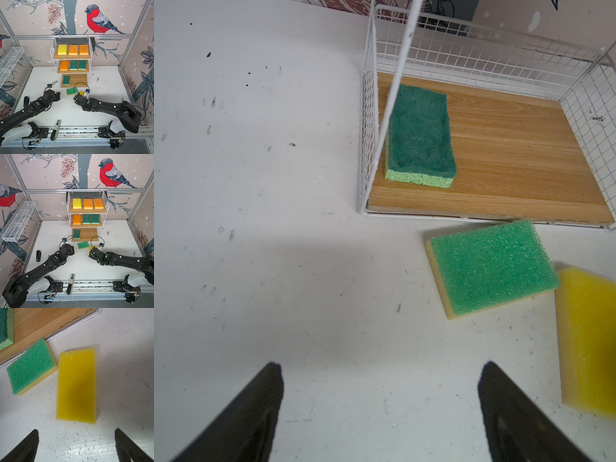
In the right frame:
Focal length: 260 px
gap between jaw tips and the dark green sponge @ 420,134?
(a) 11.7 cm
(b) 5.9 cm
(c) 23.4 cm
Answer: (c) 23.4 cm
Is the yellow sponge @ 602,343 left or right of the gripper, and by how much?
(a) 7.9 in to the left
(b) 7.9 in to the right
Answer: (b) 7.9 in to the right
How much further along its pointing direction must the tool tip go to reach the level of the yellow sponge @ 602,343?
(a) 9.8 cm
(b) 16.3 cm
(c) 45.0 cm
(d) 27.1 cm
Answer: (a) 9.8 cm
